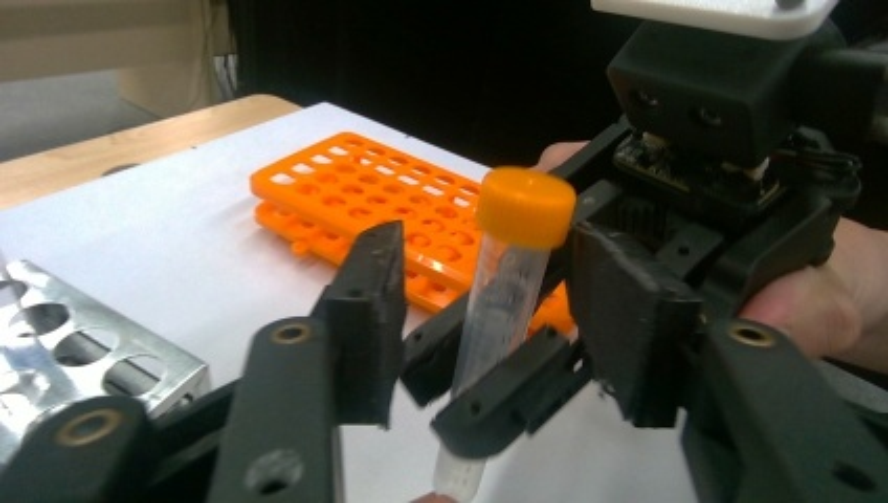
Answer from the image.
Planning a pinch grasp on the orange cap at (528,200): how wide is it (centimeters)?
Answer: That'd be about 2.0 cm.
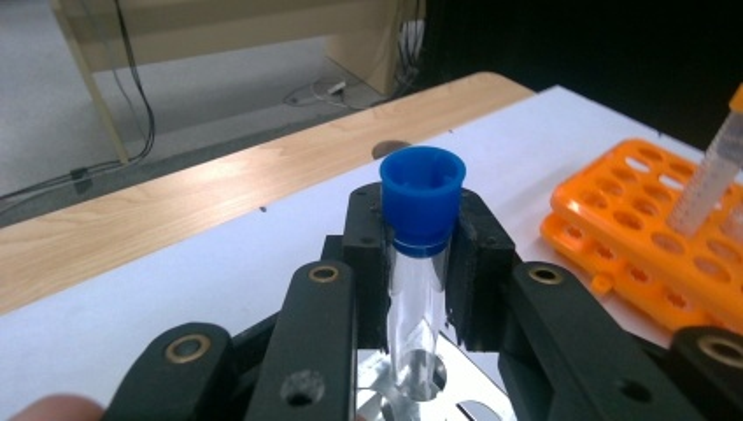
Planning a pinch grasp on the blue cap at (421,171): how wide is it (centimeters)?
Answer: That'd be about 1.7 cm.
